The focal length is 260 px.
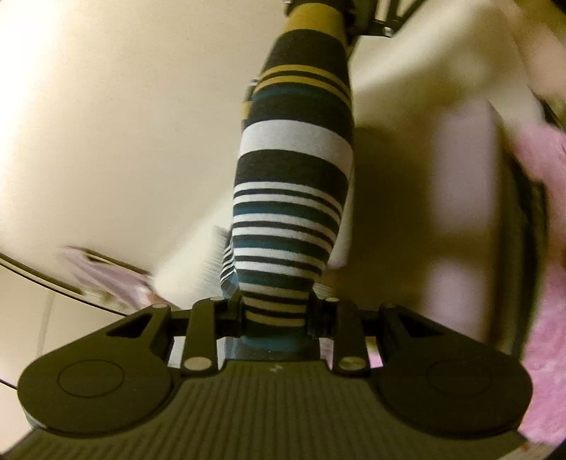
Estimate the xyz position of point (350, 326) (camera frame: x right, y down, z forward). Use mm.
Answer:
(25, 31, 85)

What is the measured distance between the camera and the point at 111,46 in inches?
19.31

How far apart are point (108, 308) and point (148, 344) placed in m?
1.719

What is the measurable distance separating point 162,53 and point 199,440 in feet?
2.551

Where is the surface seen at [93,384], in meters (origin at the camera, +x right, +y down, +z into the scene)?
(-0.048, 0.038, 0.048)

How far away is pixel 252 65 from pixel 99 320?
1575 mm

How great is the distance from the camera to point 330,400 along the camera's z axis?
54 mm

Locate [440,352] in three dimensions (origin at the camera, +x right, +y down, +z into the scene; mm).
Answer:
(49, 34, 63)

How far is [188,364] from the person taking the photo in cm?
6.5

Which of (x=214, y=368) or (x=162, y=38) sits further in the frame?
(x=162, y=38)

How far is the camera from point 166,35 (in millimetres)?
474

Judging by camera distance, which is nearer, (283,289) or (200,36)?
(283,289)

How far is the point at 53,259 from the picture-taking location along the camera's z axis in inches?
46.31

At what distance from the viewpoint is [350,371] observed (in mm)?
63

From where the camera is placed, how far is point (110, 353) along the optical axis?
0.201ft

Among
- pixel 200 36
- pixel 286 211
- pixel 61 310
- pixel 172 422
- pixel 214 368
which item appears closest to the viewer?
pixel 172 422

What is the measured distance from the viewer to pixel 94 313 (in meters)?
1.294

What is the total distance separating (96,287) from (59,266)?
28.3 centimetres

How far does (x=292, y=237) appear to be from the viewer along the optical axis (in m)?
0.105

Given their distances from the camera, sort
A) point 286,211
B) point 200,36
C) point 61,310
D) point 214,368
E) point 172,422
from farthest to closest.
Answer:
point 61,310 → point 200,36 → point 286,211 → point 214,368 → point 172,422

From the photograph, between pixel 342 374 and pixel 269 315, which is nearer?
pixel 342 374

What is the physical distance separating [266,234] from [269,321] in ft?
0.124

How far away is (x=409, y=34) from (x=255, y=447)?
544mm
